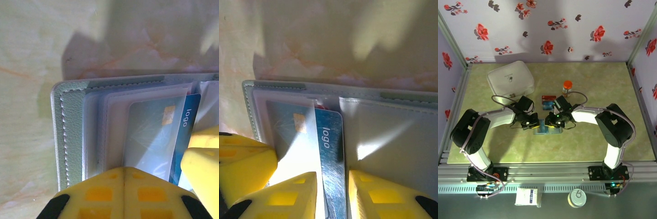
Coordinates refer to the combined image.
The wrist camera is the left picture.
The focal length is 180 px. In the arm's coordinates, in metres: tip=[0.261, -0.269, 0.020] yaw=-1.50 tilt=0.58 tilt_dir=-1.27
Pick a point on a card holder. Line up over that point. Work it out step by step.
Card holder: pixel (70, 137)
Where the gripper would land: (124, 165)
Gap right in the image ≈ -0.025 m
Gap up in the image ≈ 0.023 m
Image right, in the arm's axes = (cos(yaw), sin(yaw)) = (cos(-1.50), sin(-1.50)) = (0.071, -0.997)
Image up, in the arm's axes = (-sin(yaw), cos(yaw)) = (0.997, 0.071)
Move = gap right × image right + gap up × image up = -0.025 × (0.071, -0.997) + 0.023 × (0.997, 0.071) = (0.021, 0.027) m
New position = tip + move = (0.261, -0.269) + (0.021, 0.027) = (0.282, -0.242) m
Length of the move = √(0.021² + 0.027²) = 0.034 m
Lined up to begin with (within 0.02 m)? 0.034 ≥ 0.02, so no
